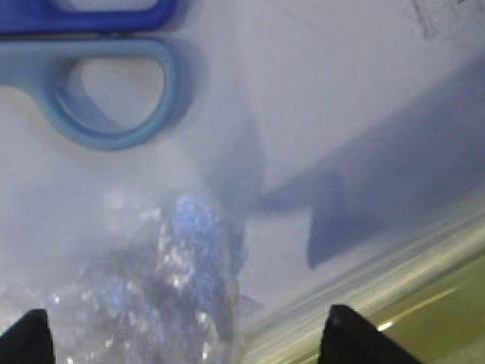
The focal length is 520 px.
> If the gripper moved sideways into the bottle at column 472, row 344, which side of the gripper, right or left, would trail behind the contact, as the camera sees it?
left
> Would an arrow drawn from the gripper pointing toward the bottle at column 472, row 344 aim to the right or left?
right
